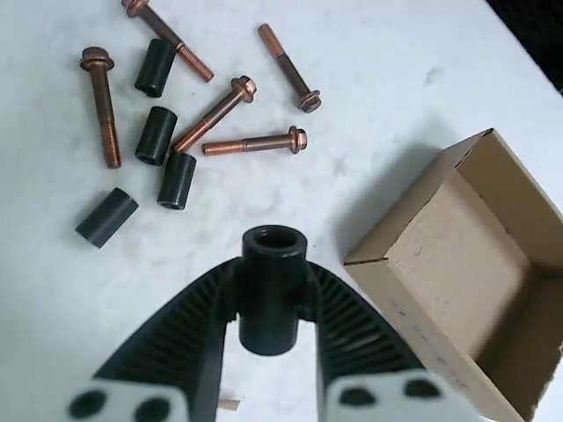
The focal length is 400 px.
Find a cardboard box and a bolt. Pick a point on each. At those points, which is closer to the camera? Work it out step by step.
Cardboard box: pixel (460, 265), depth ~ 31.7 cm
Bolt: pixel (97, 61), depth ~ 24.2 cm
Depths: 24.2 < 31.7
Closer: bolt
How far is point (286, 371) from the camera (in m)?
0.26
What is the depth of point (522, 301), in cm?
33.2
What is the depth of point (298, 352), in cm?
26.0
